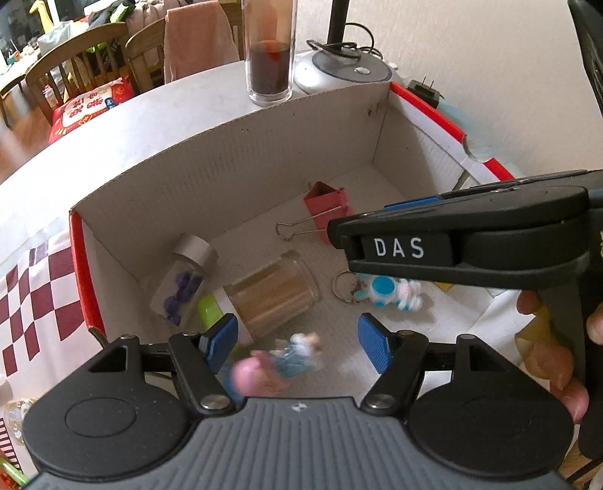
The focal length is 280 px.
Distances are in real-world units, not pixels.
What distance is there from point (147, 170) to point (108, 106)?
80.2 cm

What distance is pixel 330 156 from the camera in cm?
25.1

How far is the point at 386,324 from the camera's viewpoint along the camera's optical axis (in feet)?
0.70

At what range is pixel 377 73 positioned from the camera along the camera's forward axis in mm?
352

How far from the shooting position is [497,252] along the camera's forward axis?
49 millimetres

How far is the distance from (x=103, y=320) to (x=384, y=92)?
268mm

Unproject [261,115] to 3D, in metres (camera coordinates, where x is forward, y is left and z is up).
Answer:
(0.179, 0.025, 0.095)

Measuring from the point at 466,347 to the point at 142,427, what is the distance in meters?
0.10

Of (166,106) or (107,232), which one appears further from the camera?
(166,106)

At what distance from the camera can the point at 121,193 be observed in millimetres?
153

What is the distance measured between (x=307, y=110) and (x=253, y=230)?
0.366 ft

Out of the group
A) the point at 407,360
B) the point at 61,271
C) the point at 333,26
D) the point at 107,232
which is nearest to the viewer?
the point at 407,360

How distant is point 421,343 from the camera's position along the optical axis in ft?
0.30

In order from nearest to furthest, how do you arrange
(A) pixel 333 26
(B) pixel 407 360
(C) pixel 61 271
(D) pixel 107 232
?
(B) pixel 407 360 < (D) pixel 107 232 < (C) pixel 61 271 < (A) pixel 333 26

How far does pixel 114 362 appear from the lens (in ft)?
0.24

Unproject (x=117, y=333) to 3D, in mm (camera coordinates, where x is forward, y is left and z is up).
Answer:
(120, 94, -42)

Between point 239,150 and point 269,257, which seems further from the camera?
point 269,257

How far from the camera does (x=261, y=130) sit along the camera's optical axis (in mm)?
188

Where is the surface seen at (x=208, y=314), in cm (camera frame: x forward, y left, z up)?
(17.0, 5.7, -3.9)

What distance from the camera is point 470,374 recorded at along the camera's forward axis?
0.07m

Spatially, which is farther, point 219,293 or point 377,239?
point 219,293

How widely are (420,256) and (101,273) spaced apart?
16.7 cm

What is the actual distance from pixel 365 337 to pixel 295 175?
0.16 metres
